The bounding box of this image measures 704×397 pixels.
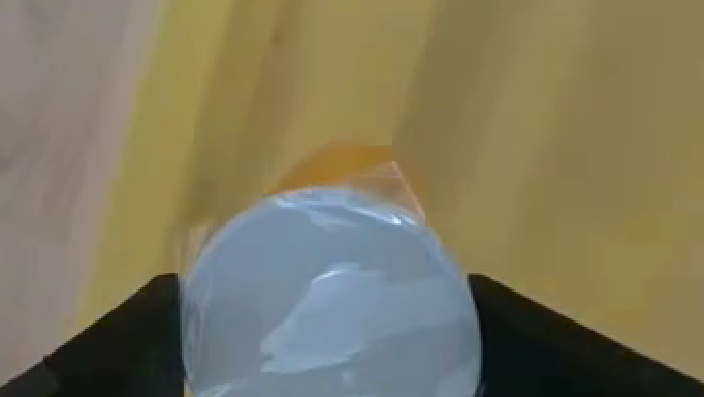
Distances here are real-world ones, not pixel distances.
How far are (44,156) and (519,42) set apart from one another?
0.16 metres

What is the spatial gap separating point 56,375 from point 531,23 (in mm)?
186

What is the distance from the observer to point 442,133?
0.22 m

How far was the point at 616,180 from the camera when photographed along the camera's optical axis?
22.7 cm

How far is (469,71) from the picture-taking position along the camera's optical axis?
0.709 ft

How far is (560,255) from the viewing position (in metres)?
0.23

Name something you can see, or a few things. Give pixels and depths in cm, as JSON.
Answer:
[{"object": "medicine bottle", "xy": [327, 338], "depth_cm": 9.5}]

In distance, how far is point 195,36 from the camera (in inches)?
8.11

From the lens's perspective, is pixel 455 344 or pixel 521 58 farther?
pixel 521 58

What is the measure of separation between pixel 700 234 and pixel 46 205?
0.21 meters

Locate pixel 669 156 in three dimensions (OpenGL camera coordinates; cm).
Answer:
(10.0, 1.4, -22.6)

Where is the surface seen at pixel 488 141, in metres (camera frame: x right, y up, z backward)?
(0.042, 0.018, -0.220)

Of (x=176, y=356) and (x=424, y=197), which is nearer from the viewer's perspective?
(x=176, y=356)

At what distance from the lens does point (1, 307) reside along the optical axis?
215mm

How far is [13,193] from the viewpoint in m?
0.21

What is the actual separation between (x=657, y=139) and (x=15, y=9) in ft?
0.68

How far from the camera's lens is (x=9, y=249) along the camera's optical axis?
212 millimetres

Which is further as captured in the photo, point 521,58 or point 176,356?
point 521,58
